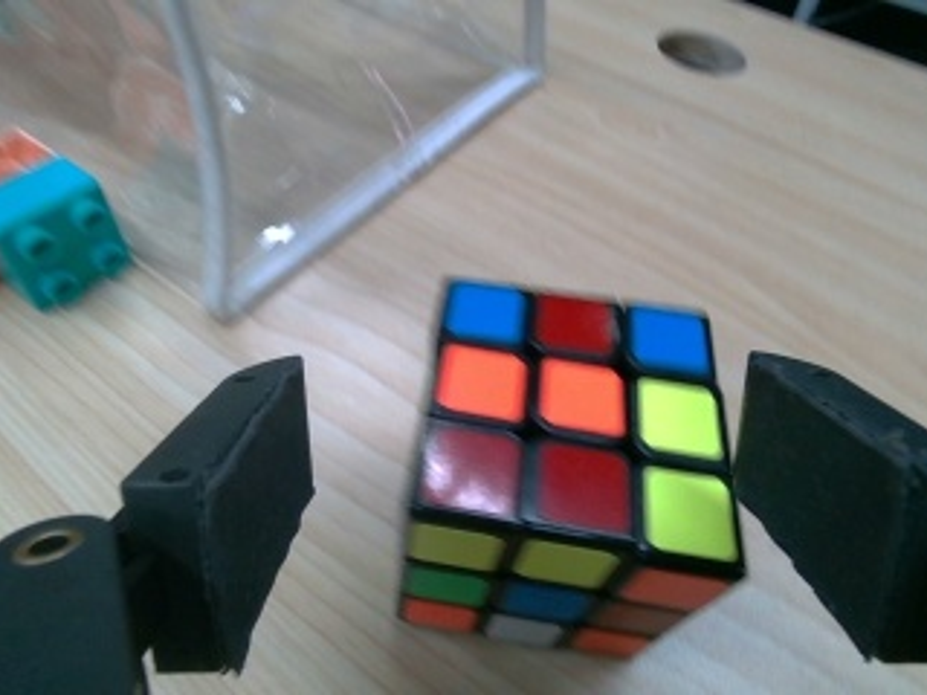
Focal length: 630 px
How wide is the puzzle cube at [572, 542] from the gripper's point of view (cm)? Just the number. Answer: 5.3
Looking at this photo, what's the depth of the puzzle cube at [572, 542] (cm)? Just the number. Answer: 10.1
